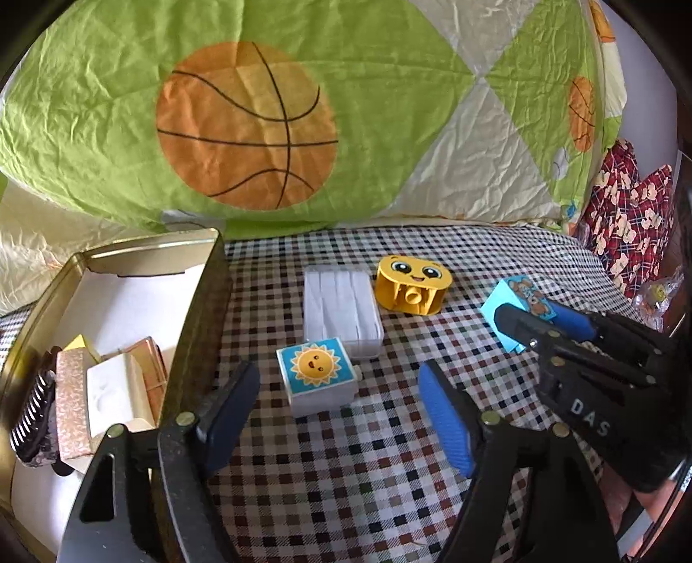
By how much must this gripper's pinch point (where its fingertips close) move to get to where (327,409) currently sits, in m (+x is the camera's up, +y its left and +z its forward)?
(-0.032, 0.006, 0.014)

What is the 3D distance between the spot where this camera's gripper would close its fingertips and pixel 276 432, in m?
0.056

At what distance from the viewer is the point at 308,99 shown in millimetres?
169

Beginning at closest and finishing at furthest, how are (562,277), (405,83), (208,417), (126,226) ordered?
(208,417) < (405,83) < (126,226) < (562,277)

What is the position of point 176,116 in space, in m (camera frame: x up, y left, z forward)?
(0.138, 0.125, 0.140)

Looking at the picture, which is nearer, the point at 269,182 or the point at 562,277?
the point at 269,182

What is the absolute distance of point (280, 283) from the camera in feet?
0.749

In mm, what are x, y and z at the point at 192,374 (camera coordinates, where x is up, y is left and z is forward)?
(-42, 77, 121)

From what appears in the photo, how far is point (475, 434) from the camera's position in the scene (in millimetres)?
60

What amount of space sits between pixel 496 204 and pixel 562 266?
0.141 metres

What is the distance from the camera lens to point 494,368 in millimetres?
172

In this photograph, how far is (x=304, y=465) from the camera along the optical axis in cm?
12.2

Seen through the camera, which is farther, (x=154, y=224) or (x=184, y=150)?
(x=154, y=224)

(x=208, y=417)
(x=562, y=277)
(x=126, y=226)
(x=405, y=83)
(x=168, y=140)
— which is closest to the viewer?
(x=208, y=417)

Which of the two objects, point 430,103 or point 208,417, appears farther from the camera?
point 430,103

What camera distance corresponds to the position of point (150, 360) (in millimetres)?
134

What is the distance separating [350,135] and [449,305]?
0.175m

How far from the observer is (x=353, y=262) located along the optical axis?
0.255 meters

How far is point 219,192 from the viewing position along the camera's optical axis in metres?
0.198

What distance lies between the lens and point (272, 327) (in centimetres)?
19.4

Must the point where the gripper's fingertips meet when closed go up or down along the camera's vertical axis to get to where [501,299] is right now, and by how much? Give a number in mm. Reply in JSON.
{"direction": "up", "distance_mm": 33}

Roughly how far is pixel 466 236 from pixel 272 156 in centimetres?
25.6

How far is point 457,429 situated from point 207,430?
0.074 metres

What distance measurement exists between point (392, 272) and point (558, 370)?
0.145 meters

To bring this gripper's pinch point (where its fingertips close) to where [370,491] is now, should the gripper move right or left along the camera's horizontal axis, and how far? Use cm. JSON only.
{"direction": "right", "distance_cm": 1.8}

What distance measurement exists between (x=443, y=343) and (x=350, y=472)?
118 millimetres

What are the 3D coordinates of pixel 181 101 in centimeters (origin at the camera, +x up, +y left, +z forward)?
(14.8, 11.9, 13.4)
